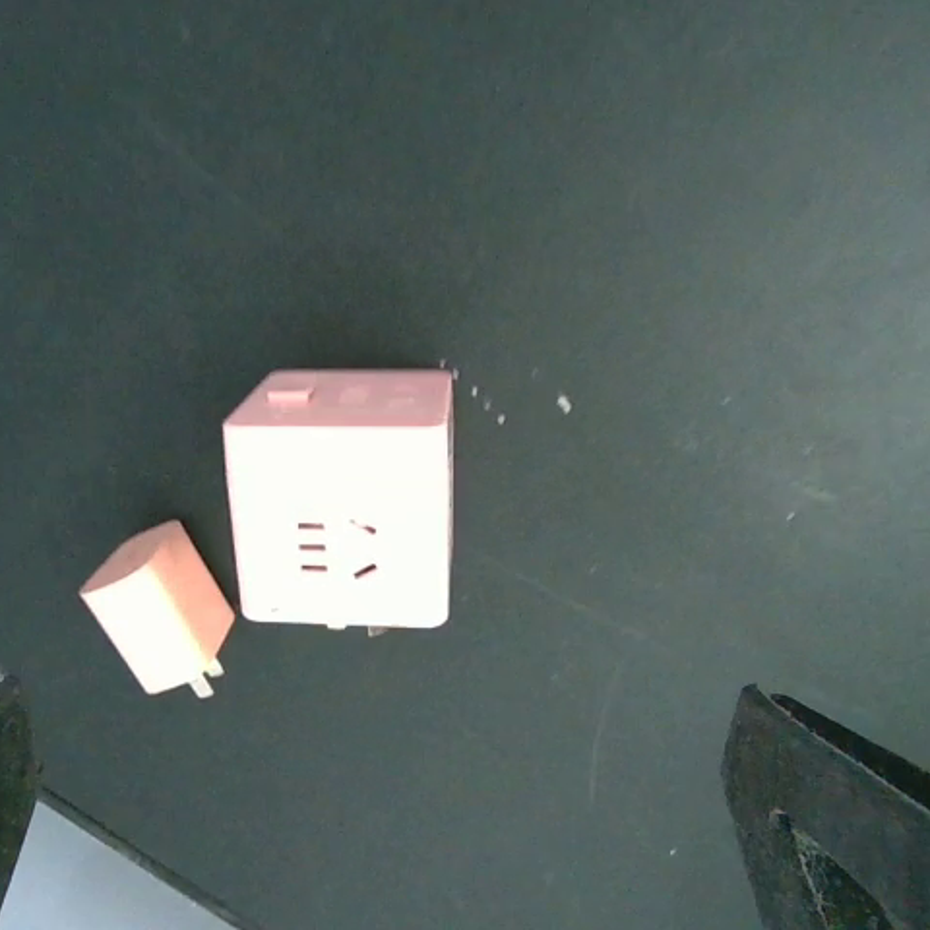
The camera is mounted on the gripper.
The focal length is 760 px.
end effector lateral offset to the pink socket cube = 1.3 cm left
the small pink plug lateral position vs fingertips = 7.2 cm left
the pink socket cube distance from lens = 20.0 cm
